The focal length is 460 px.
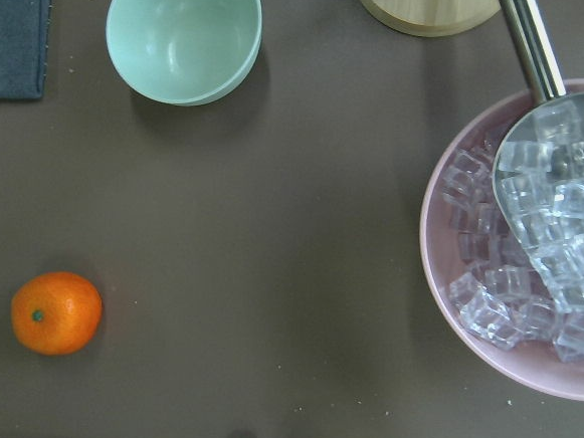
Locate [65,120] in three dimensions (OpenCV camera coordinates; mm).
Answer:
(-223, -98, 454)

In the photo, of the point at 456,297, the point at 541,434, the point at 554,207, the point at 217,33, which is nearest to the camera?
the point at 554,207

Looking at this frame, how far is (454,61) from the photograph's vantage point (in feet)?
1.32

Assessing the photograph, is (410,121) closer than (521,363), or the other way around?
(521,363)

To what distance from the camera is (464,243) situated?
371 millimetres

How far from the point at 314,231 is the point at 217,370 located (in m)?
0.15

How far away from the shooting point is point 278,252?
41.5 cm

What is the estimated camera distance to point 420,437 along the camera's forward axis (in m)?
0.39

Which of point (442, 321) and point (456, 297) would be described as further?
point (442, 321)

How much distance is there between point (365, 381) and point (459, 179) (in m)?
0.19

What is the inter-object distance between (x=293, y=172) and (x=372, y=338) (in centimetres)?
16.0

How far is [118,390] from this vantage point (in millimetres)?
429

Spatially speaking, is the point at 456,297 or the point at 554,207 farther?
the point at 456,297

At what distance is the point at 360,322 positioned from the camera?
1.316 ft

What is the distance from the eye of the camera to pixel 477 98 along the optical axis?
397mm

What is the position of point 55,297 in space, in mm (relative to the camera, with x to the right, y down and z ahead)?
(-200, 67, 389)

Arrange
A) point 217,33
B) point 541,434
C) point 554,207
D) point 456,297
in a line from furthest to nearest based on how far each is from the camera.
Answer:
point 217,33 > point 541,434 > point 456,297 > point 554,207

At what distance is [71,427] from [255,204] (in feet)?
0.89

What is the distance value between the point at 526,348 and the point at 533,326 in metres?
0.02

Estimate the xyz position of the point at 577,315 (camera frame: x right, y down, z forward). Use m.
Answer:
(0.185, 0.063, 0.304)

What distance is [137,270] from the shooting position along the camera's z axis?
0.43m

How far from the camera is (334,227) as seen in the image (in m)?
0.41

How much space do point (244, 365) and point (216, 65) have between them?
0.897ft
